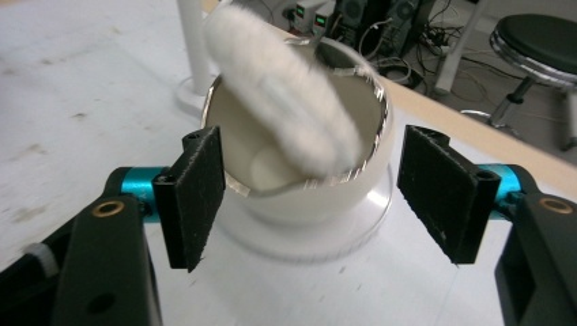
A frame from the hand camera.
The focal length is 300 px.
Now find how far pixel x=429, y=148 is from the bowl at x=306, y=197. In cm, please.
approx. 8.1 centimetres
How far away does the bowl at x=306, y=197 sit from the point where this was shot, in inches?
approx. 6.5 inches
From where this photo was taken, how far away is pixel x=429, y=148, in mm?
approx. 96 millimetres
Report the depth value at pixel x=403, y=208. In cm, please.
approx. 26.3 centimetres
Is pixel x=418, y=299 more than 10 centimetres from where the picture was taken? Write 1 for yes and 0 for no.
1
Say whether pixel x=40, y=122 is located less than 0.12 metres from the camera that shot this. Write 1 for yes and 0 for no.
0
